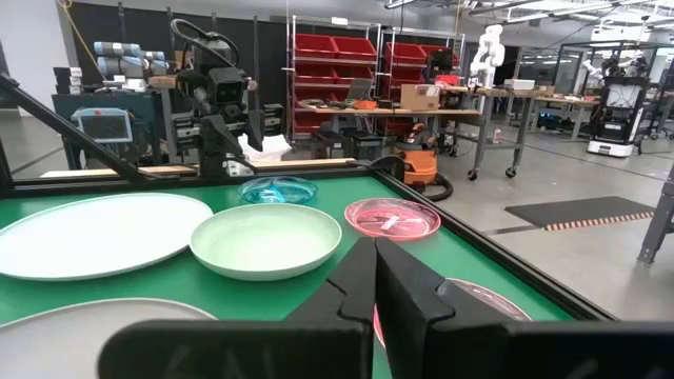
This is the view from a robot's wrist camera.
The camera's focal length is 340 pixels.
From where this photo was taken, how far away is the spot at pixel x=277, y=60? 3968 millimeters.
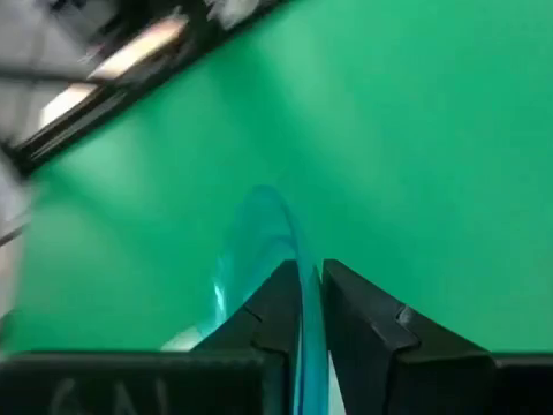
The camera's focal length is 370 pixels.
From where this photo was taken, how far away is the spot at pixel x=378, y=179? 311 millimeters.
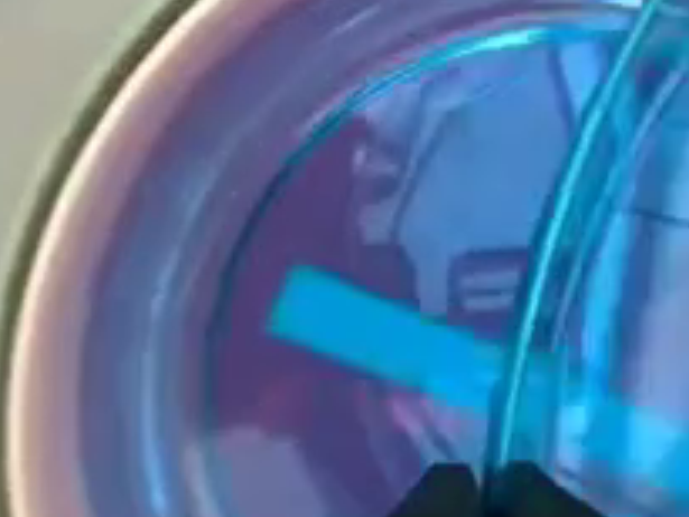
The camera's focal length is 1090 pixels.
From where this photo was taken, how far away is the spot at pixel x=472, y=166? 177 millimeters.
